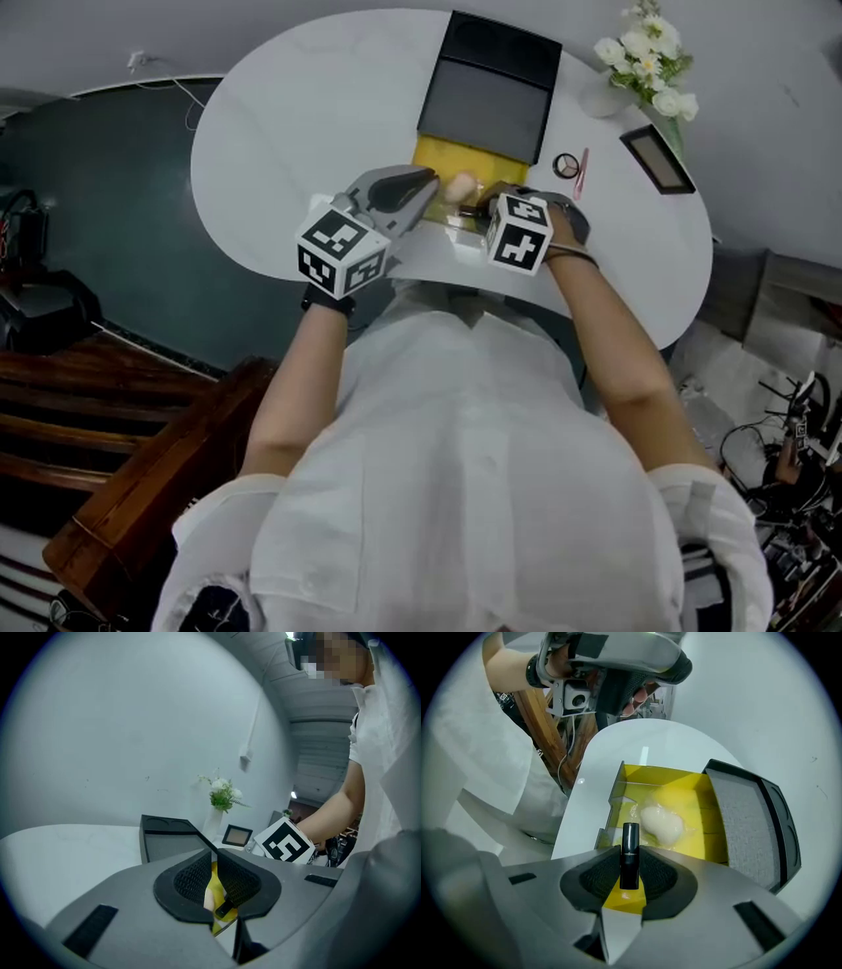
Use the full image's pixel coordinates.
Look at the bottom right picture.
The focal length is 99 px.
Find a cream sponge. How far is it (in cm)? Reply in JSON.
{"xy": [661, 822], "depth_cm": 11.1}
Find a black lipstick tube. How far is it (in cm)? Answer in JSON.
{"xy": [630, 837], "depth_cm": 11.7}
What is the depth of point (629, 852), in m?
0.112
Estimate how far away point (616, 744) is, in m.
0.292
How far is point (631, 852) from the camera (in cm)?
11.3
